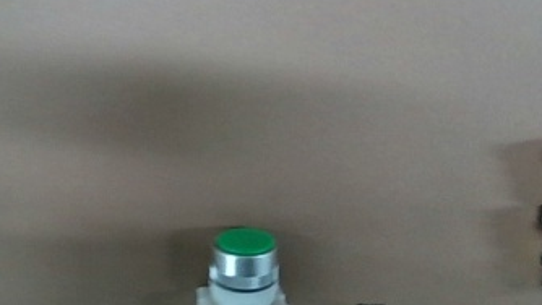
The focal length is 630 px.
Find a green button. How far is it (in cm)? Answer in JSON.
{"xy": [244, 242], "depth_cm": 25.9}
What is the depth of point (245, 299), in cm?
25.4
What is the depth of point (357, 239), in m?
0.278
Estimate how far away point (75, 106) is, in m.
0.255
